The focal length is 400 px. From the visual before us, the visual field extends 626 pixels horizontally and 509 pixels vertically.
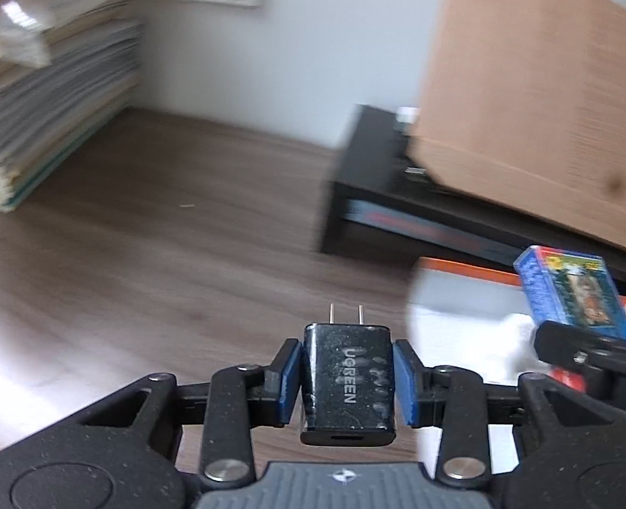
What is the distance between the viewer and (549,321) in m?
0.150

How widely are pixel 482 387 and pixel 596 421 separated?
0.030m

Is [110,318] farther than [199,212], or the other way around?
[199,212]

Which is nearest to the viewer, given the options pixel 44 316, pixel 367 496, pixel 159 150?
pixel 367 496

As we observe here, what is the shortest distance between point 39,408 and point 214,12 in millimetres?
479

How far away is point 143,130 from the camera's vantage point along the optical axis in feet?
1.616

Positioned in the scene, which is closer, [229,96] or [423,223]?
[423,223]

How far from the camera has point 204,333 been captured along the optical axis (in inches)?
11.03

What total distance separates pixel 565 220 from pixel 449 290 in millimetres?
129

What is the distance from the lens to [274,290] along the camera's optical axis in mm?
321

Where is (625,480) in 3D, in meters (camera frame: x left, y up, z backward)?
(-0.051, -0.038, -0.044)

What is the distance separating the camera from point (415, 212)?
31.3cm

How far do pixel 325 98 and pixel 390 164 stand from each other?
0.195 meters

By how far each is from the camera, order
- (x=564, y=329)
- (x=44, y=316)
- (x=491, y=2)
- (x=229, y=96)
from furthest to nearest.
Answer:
(x=229, y=96)
(x=491, y=2)
(x=44, y=316)
(x=564, y=329)

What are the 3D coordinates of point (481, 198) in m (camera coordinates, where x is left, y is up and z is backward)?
(-0.141, 0.047, -0.316)

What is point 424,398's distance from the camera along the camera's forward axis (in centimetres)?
9.9

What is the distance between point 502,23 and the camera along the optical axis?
309mm

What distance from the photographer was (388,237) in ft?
1.293

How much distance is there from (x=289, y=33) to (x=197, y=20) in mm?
132

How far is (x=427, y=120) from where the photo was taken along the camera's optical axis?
0.328m

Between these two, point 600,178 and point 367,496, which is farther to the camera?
point 600,178

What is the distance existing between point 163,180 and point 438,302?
0.305m

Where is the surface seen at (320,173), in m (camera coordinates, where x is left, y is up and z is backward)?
(-0.008, 0.095, -0.469)
